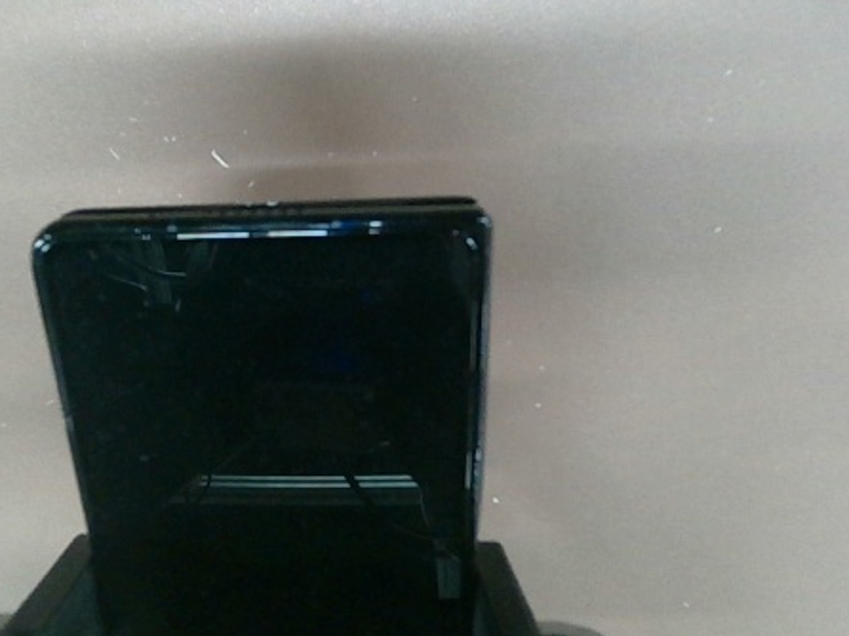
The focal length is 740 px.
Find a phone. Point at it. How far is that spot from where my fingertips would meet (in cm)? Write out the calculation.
Where the fingertips would meet: pixel (295, 568), depth ≈ 16.4 cm
Phone: pixel (269, 364), depth ≈ 12.1 cm
Ahead = object depth - fingertip depth = 12.1 - 16.4 = -4.3 cm
Right of the fingertips ≈ -0.1 cm
Down from the fingertips ≈ -4.9 cm
Total distance = √(ahead² + right² + down²) = √((-4.3)² + (-0.1)² + (-4.9)²) = 6.5 cm
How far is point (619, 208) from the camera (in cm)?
20.4
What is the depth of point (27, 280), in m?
0.217
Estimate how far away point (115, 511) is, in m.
0.132
